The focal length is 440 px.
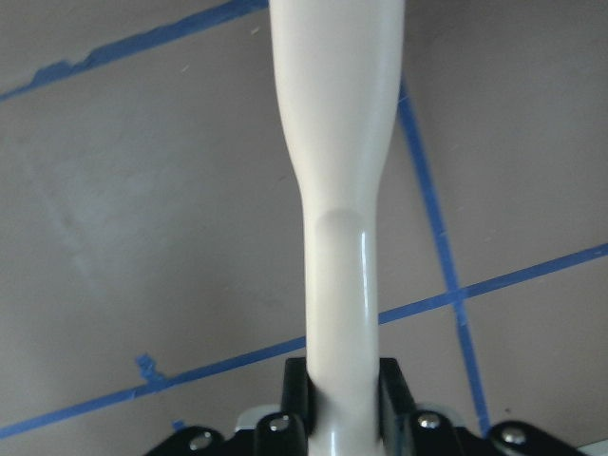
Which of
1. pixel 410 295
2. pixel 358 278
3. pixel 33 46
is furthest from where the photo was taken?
pixel 410 295

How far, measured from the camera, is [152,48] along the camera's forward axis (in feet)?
0.883

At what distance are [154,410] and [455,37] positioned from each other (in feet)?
1.158

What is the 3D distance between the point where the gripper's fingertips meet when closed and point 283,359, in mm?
194

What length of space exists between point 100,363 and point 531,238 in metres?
0.339

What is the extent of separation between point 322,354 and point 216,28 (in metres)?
0.215

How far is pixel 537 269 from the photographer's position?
13.10 inches

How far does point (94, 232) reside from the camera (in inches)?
11.99

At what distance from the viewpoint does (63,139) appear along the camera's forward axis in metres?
0.283

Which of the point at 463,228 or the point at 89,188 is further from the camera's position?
the point at 463,228

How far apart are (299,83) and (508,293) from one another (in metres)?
0.275

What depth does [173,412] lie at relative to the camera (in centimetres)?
35.7

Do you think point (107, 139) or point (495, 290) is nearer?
point (107, 139)

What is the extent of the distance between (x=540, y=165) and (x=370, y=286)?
0.749ft

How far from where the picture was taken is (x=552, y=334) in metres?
0.352

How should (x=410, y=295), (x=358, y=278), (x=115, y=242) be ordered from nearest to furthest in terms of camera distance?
1. (x=358, y=278)
2. (x=115, y=242)
3. (x=410, y=295)

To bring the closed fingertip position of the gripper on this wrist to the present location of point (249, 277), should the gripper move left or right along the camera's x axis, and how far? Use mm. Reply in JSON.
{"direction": "left", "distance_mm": 54}

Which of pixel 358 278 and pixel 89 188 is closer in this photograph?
pixel 358 278

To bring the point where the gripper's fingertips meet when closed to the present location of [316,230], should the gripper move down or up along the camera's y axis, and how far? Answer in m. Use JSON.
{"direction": "up", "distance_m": 0.057}

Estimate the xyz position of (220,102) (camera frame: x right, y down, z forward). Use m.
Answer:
(-0.055, -0.082, 0.281)

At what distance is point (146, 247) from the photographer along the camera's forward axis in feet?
1.018

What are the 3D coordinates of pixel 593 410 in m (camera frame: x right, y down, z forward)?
(0.248, 0.157, 0.379)

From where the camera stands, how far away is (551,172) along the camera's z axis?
30.9cm

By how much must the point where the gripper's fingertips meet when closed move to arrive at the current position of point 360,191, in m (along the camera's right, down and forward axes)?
(0.004, -0.069, -0.024)

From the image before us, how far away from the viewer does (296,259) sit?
1.048 feet

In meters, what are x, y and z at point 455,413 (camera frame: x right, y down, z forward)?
(0.125, 0.154, 0.369)

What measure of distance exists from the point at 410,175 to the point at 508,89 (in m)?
0.083
